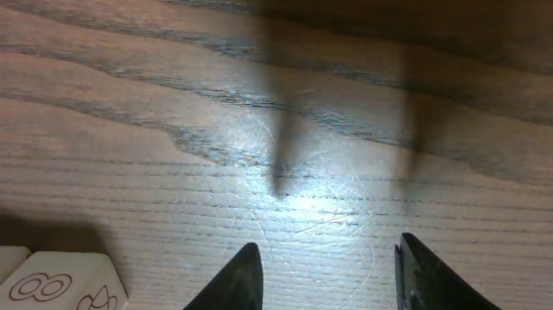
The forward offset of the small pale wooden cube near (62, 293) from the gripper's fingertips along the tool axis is 0.4 inches.
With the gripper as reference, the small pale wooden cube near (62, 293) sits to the left.
